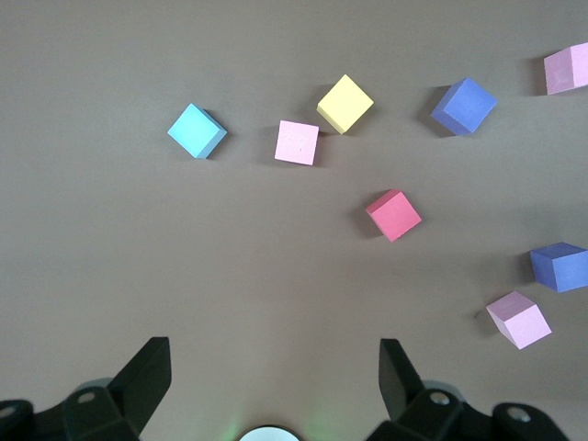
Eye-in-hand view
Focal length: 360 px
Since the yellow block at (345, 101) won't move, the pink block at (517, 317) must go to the left in the image to meet it.
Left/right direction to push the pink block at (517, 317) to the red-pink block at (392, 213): left.
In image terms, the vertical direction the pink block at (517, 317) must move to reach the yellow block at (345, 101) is up.
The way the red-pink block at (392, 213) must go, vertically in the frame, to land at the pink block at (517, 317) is down.
